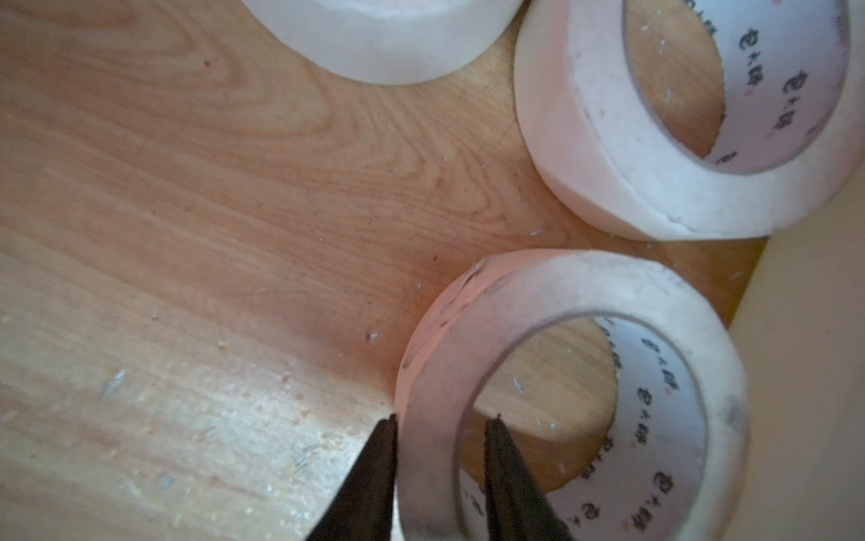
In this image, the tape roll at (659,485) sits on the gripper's right.
